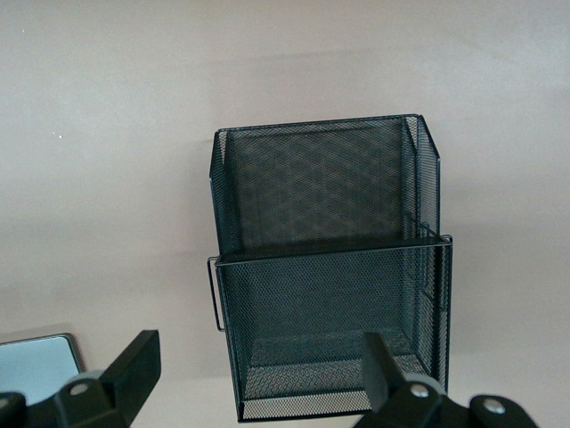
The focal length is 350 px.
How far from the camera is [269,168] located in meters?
0.483

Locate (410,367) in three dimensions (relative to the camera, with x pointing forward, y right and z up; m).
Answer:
(0.466, 0.167, -0.207)

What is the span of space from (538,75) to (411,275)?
319 millimetres

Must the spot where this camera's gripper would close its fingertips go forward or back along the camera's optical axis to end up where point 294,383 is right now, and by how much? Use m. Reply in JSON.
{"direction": "forward", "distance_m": 0.277}

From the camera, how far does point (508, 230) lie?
508 mm

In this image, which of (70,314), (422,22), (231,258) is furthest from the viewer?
(70,314)

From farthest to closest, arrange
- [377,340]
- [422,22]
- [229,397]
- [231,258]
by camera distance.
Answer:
1. [229,397]
2. [422,22]
3. [231,258]
4. [377,340]

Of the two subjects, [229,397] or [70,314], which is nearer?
[70,314]

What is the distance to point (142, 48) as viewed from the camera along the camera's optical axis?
17.60 inches

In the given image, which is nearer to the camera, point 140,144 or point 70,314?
point 140,144

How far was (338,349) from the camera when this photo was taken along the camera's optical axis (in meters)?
0.526

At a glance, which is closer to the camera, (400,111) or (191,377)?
(400,111)

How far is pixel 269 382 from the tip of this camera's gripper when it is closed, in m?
0.324

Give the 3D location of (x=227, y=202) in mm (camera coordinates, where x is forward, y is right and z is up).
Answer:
(436, -75, 16)

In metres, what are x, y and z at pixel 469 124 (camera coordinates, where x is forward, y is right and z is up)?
(0.473, 0.253, 0.126)

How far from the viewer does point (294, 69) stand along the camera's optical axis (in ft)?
1.493

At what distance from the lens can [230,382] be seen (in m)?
0.560

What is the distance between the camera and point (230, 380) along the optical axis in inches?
22.01

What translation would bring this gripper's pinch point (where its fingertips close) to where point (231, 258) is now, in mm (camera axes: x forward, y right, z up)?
(203, -49, 14)

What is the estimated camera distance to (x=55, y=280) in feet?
1.695

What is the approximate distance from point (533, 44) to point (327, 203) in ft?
1.127

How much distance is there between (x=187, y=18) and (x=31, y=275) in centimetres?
43.5

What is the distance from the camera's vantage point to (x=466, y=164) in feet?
1.593

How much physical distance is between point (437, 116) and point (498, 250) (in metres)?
0.223

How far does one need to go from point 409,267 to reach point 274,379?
0.239 metres

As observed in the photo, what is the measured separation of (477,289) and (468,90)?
29.4cm

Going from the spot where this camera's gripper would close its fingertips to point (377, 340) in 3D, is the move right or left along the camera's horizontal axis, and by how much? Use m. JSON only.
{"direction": "right", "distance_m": 0.047}
